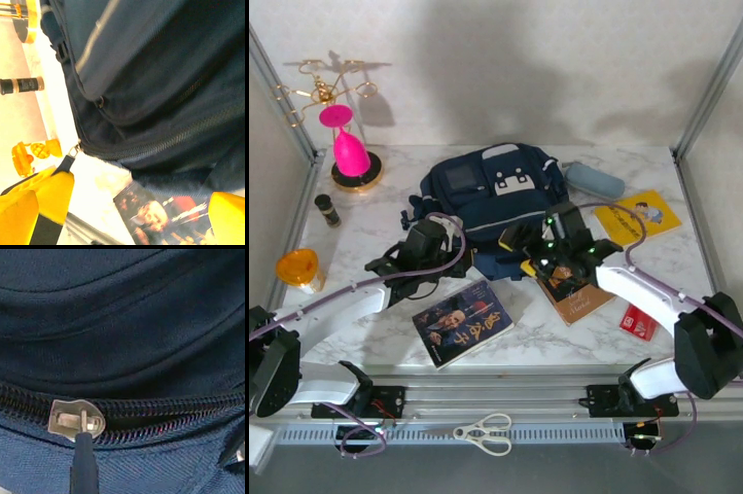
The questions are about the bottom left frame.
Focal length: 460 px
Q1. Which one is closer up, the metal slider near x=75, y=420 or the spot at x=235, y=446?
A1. Pretty sure it's the metal slider near x=75, y=420.

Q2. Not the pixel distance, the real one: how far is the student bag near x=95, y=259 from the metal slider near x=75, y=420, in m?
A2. 0.071 metres

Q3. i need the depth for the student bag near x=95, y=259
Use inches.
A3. Roughly 6.3 inches from the viewpoint.

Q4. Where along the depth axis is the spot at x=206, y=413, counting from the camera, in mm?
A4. That's 134 millimetres.

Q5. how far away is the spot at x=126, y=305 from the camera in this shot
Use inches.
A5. Approximately 6.8 inches.

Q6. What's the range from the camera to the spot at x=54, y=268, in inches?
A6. I'd say 5.9 inches.

